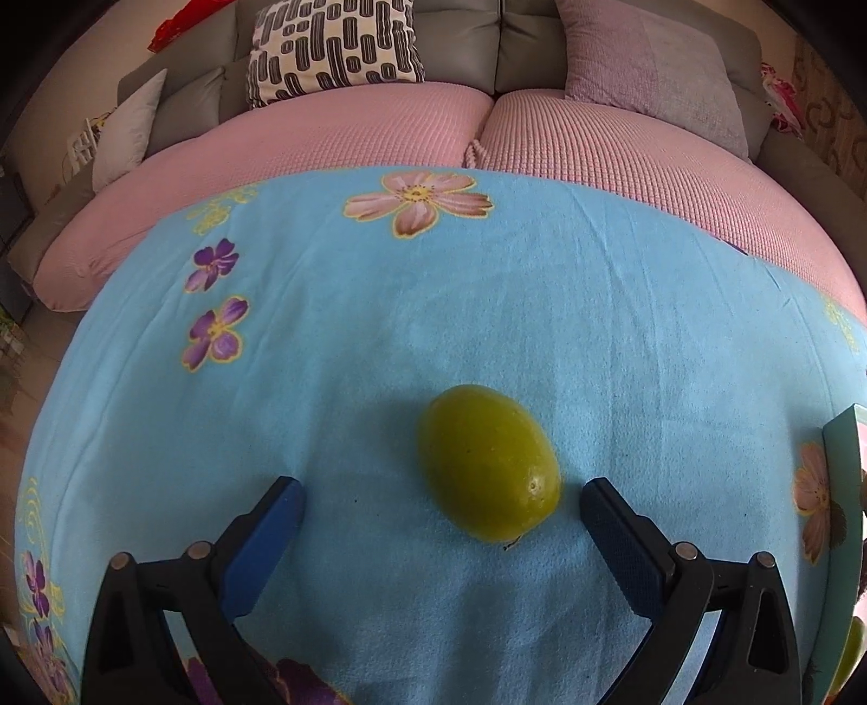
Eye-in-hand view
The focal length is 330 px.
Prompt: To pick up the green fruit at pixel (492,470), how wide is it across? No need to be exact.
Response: 4cm, roughly.

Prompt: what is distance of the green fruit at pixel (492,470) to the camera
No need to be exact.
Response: Roughly 8cm from the viewpoint.

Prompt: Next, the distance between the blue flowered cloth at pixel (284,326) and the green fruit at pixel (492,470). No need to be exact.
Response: ~11cm

